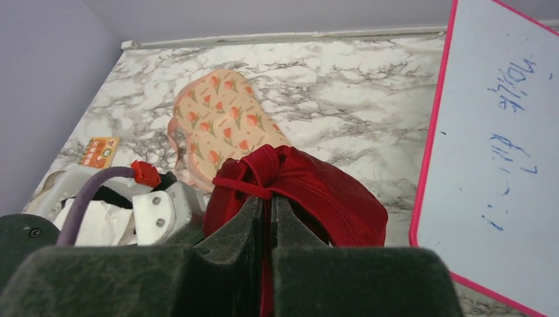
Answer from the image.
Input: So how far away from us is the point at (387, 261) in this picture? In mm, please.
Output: 33
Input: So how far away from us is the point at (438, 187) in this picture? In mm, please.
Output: 274
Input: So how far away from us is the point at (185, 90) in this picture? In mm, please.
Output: 647
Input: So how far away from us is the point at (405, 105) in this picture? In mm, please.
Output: 528
